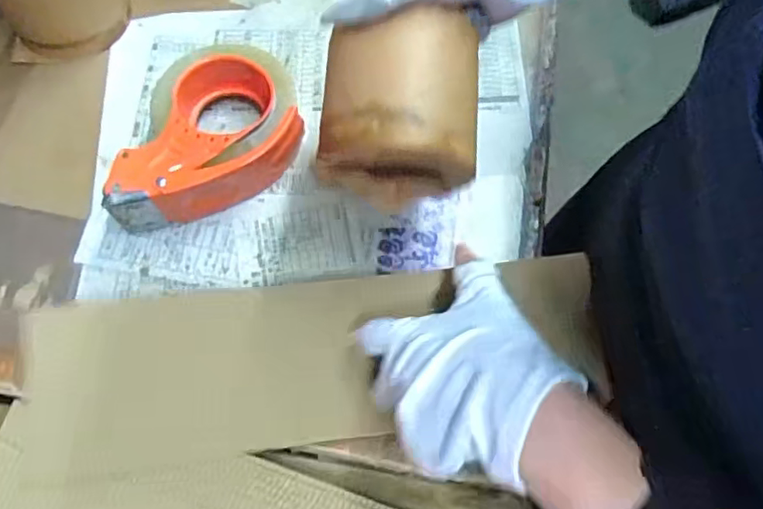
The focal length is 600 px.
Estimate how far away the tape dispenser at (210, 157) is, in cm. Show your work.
Opposite edges: (116, 154), (297, 154)
Physical size ≈ 14.7 cm
Size in the image = 297 − 116 = 181 px
Depth = focal length × physical size ÷ size in the image = 600 × 14.7 ÷ 181 = 48.7 cm
